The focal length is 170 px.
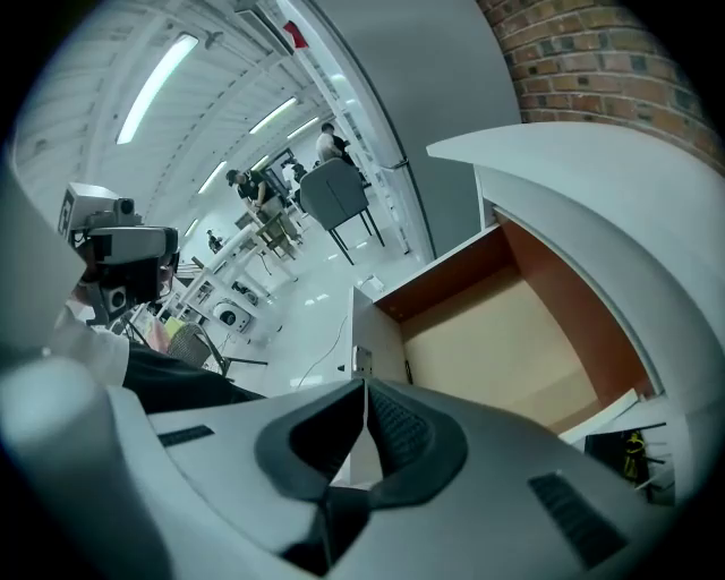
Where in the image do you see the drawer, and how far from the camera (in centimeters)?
[510,340], 22.4 centimeters

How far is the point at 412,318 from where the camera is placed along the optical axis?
385 mm

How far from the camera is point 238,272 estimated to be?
53.68 inches

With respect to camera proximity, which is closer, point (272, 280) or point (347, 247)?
point (347, 247)

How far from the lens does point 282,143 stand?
339.0 centimetres

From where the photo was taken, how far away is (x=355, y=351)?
0.239 metres

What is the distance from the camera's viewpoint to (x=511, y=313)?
0.243 metres

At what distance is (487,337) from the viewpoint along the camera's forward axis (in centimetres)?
25.4

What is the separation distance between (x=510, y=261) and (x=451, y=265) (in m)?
0.119

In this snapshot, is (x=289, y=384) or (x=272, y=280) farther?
(x=272, y=280)

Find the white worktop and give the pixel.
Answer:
(590,180)

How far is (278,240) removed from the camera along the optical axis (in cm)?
243.5

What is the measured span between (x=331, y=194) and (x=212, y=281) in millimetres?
1086

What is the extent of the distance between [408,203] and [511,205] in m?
0.456

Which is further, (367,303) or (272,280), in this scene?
(272,280)

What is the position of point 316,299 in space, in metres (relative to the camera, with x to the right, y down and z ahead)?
(-0.433, 0.062, 1.500)

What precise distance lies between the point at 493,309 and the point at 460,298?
0.234 ft

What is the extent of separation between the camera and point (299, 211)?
4266mm

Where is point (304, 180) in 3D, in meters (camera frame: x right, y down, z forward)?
(-0.371, -0.686, 0.905)
